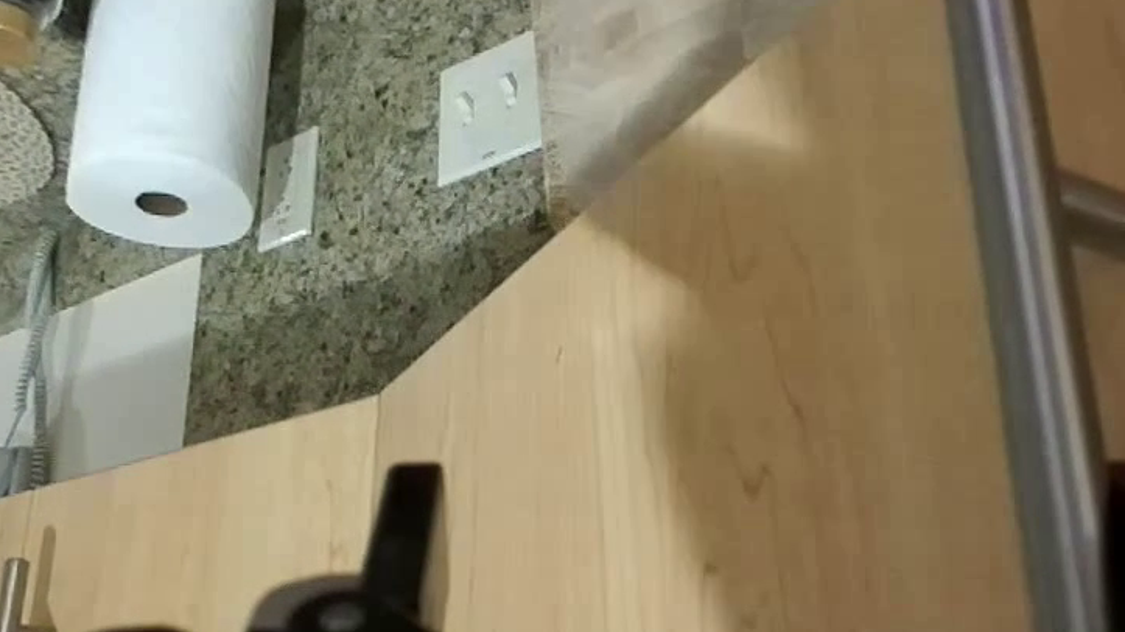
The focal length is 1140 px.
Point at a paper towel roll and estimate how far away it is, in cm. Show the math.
Position in the image: (178, 36)
Endpoints: (86, 49), (266, 71)
Span in pixels = sqrt((266 - 86)^2 + (71 - 49)^2) = 181 px
Physical span: about 14.6 cm
Depth = focal length * physical span / span in pixels = 1140 * 14.6 / 181 = 92.0 cm
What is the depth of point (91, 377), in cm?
123.6
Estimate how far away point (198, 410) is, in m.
1.09
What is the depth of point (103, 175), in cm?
92.4
